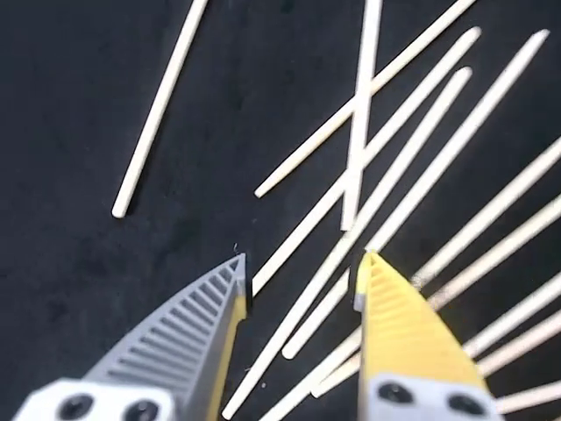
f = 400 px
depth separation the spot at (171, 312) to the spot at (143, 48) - 9.1 cm.
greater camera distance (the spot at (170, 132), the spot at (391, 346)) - The spot at (170, 132).
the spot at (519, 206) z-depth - 18.2 cm.
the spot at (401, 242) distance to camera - 18.3 cm.
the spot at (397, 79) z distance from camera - 18.8 cm.
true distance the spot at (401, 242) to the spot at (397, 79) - 7.7 cm.
